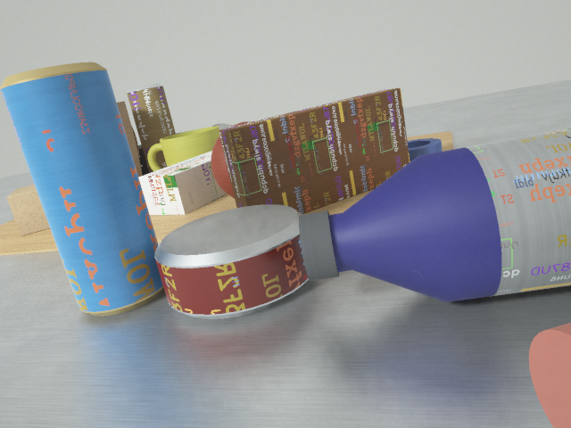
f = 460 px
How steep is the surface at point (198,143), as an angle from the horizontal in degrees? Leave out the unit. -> 89
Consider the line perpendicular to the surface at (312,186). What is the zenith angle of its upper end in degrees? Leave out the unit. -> 90
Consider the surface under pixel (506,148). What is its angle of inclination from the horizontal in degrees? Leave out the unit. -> 13
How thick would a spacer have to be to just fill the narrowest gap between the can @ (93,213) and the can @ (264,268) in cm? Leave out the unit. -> 0.6
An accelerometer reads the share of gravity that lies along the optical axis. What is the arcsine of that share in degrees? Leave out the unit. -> 16
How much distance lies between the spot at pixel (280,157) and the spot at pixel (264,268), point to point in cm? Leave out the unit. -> 14.6
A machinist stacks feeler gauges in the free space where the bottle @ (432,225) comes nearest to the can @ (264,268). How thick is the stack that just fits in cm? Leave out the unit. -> 1.0
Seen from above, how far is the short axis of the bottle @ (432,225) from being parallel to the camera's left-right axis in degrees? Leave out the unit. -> 82
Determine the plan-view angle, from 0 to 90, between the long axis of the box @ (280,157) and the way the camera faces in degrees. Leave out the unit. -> 65
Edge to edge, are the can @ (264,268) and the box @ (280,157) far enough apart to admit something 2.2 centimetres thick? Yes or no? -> yes
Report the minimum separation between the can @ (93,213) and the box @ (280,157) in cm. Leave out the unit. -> 7.9
